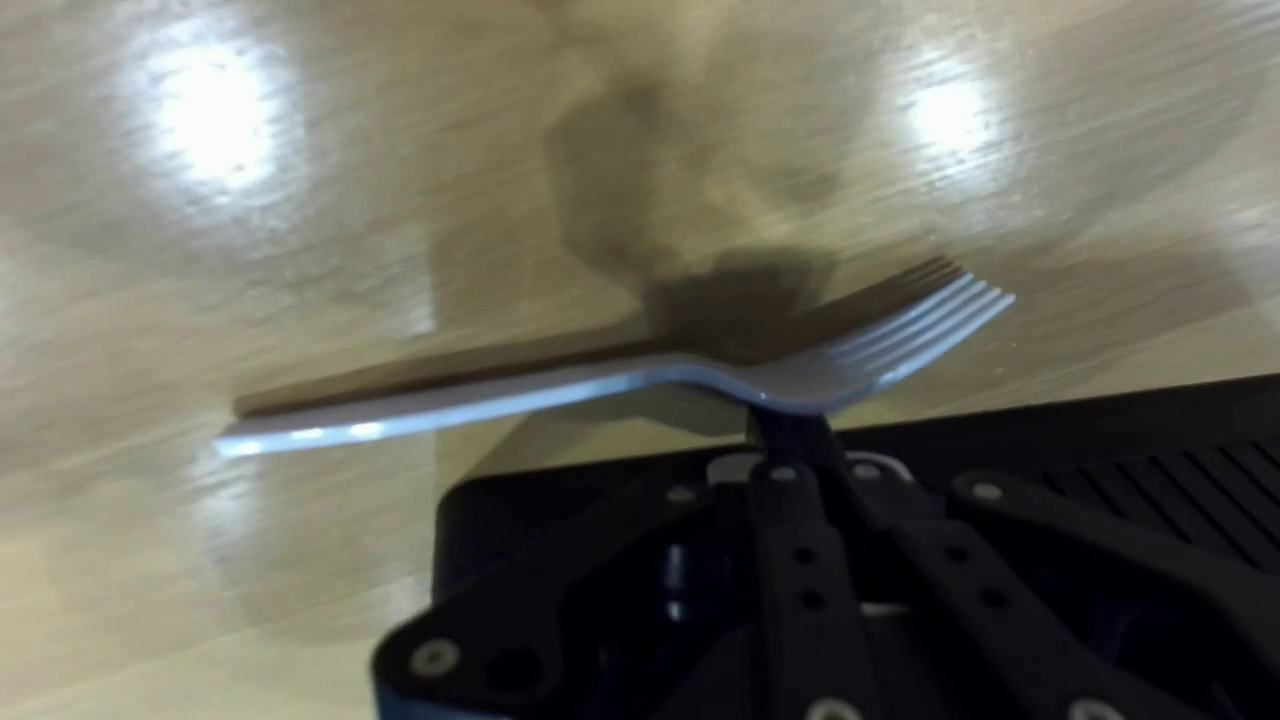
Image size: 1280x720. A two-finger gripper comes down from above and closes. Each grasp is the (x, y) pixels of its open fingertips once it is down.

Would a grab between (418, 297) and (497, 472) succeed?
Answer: Yes

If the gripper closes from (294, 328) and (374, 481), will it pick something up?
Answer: Yes

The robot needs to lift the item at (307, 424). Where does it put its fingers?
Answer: [[462, 342], [491, 436]]

